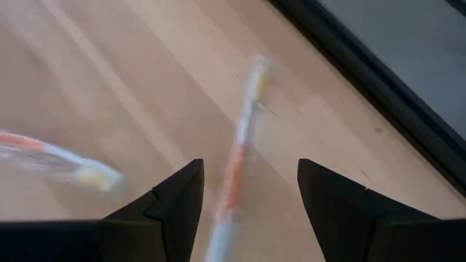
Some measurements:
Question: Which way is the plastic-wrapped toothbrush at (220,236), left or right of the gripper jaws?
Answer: left

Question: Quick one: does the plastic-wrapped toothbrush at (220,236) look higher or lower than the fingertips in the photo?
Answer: Lower.

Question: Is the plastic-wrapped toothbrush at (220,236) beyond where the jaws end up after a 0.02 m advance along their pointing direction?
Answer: Yes.

